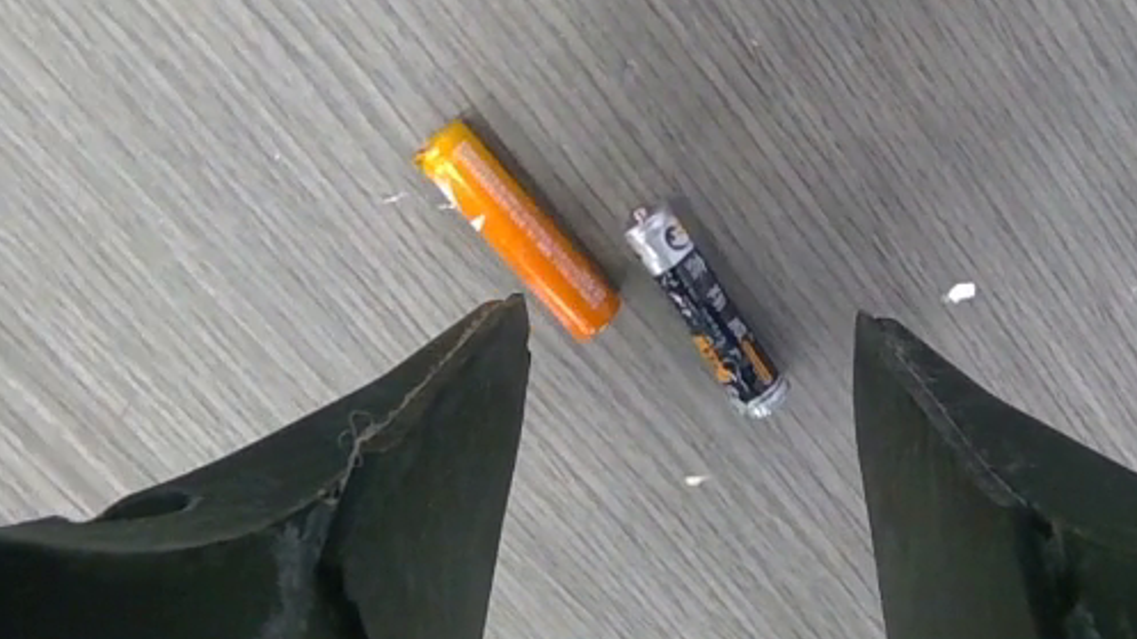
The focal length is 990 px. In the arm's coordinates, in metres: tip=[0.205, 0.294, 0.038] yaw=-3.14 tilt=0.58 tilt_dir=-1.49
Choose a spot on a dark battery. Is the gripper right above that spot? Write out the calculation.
Dark battery: pixel (655, 237)
Where the gripper would land: (694, 278)
Error right in the image ≈ -0.006 m
Error up in the image ≈ 0.007 m
Image right, in the arm's axes = (cos(yaw), sin(yaw)) = (cos(-3.14), sin(-3.14)) = (-1.000, -0.002)
Image up, in the arm's axes = (-sin(yaw), cos(yaw)) = (0.002, -1.000)
Move = error right × image right + error up × image up = -0.006 × (-1.000, -0.002) + 0.007 × (0.002, -1.000) = (0.006, -0.007) m
Goal = tip + move = (0.205, 0.294) + (0.006, -0.007) = (0.211, 0.287) m
Length of the move = √(0.006² + (-0.007)²) = 0.009 m
Lined up (within 0.02 m)? 0.009 < 0.02, so yes
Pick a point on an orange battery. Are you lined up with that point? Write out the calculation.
Orange battery: pixel (460, 163)
Where the gripper would land: (694, 278)
Error right in the image ≈ -0.039 m
Error up in the image ≈ 0.020 m
Image right, in the arm's axes = (cos(yaw), sin(yaw)) = (cos(-3.14), sin(-3.14)) = (-1.000, -0.002)
Image up, in the arm's axes = (-sin(yaw), cos(yaw)) = (0.002, -1.000)
Move = error right × image right + error up × image up = -0.039 × (-1.000, -0.002) + 0.020 × (0.002, -1.000) = (0.039, -0.020) m
Goal = tip + move = (0.205, 0.294) + (0.039, -0.020) = (0.244, 0.274) m
Length of the move = √(0.039² + (-0.020)²) = 0.044 m
Lined up (within 0.02 m)? 0.044 ≥ 0.02, so no
